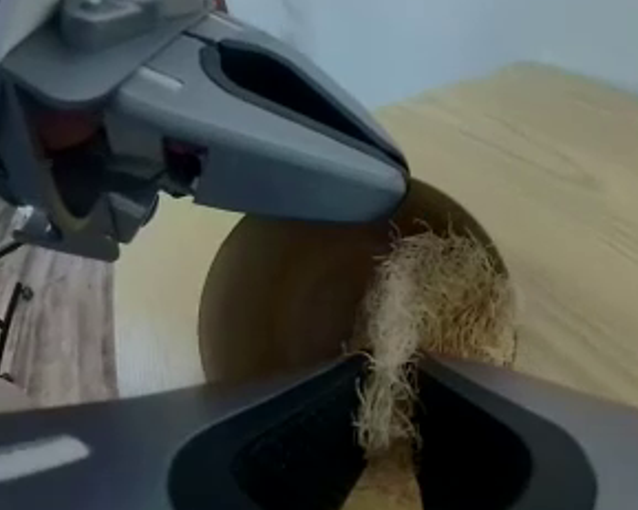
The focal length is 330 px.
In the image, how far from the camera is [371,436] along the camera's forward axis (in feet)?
0.347

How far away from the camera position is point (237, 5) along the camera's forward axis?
1507 millimetres

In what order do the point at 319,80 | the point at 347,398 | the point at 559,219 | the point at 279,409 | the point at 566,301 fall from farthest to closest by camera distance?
the point at 559,219 > the point at 566,301 > the point at 319,80 > the point at 347,398 > the point at 279,409

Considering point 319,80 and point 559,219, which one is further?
point 559,219

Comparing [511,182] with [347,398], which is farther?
[511,182]

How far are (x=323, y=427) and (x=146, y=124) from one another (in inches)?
3.83

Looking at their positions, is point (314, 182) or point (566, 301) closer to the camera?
point (314, 182)

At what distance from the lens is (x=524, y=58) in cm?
38.1

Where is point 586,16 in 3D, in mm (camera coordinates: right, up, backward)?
(328, 295, -263)

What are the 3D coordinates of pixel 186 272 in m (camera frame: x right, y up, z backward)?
(-0.093, -0.014, -0.237)

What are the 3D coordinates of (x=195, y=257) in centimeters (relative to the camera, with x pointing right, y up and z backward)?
(-9.0, -0.3, -24.7)

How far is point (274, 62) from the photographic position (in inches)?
4.86

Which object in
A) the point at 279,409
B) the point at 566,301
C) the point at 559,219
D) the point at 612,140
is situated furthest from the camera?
the point at 612,140

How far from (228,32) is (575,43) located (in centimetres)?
45.3

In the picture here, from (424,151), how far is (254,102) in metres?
0.218

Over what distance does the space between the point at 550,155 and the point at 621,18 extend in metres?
0.244

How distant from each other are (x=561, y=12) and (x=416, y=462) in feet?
1.680

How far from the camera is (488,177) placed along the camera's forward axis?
9.21 inches

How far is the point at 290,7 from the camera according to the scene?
99.0cm

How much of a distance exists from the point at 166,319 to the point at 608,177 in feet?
1.100

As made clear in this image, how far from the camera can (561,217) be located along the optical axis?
0.187m

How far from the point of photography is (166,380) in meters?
0.184

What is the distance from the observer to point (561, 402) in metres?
0.064
